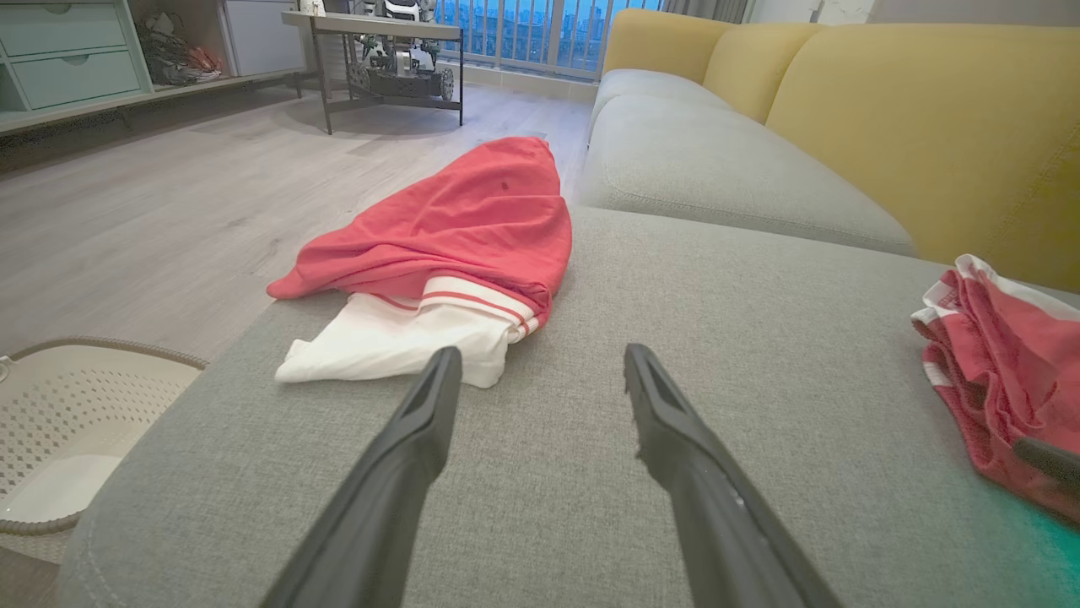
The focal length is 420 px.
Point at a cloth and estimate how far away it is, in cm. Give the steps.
Position in the image: (451, 256)
Opposite edges: (281, 380), (569, 218)
Apparent span = √((569 - 281)² + (380 - 218)²) = 330 px
True span ≈ 22.8 cm
Depth = focal length · true span / apparent span = 420 · 22.8 / 330 = 29.0 cm
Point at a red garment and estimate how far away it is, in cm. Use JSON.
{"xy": [474, 226], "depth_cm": 32.1}
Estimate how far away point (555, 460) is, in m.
0.210
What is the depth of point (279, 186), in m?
1.388
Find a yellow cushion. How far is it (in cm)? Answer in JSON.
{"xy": [755, 49], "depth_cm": 162.3}
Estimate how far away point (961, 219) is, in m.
0.614
